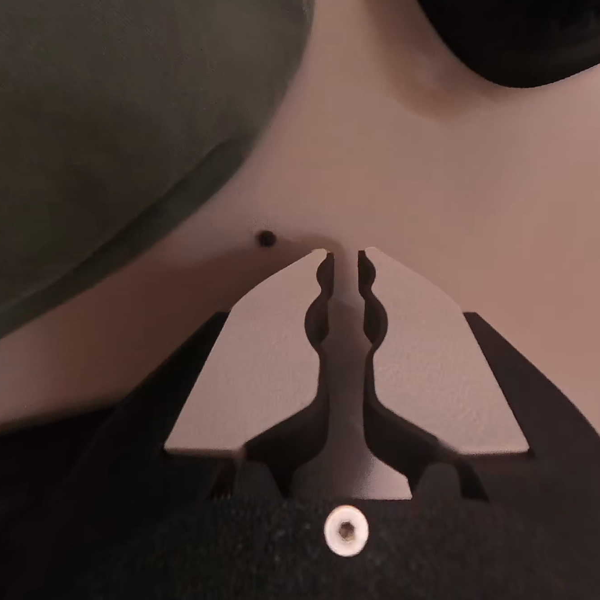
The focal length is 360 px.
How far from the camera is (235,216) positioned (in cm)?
16.8

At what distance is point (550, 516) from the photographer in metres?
0.05

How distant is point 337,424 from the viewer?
15.6cm

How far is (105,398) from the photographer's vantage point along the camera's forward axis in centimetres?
15.9

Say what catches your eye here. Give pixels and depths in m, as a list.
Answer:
- dark stud (266, 238): 0.166 m

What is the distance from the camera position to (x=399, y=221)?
0.547 ft

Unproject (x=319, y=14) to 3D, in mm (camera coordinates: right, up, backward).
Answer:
(12, 150, -180)

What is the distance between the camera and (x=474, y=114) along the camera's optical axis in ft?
0.57

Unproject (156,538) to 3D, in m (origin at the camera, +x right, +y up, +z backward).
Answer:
(-0.018, -0.032, -0.054)

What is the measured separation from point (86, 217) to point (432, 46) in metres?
0.18

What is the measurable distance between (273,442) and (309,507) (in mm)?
16

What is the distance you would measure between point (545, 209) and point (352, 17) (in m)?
0.14

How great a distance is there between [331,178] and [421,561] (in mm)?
153

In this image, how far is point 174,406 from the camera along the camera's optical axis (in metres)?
0.08

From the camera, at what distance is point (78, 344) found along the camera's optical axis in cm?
16.2
